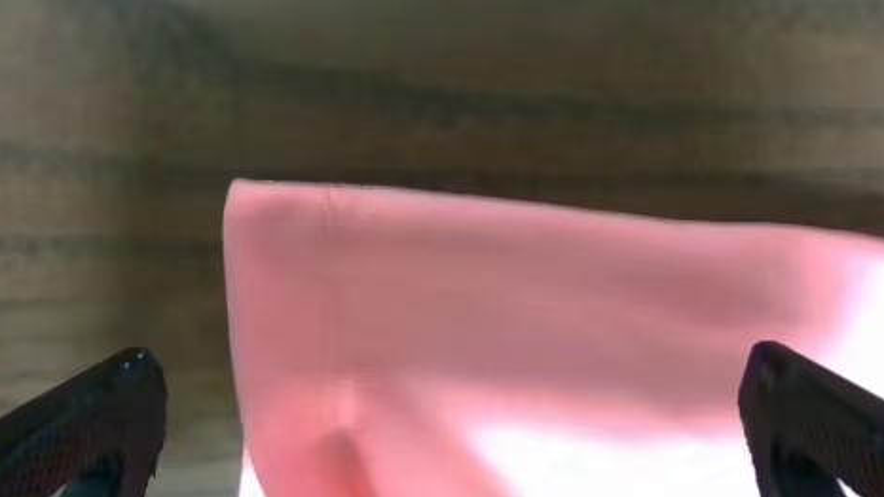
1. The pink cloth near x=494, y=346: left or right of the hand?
right
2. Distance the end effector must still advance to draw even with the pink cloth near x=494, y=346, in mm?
17 mm
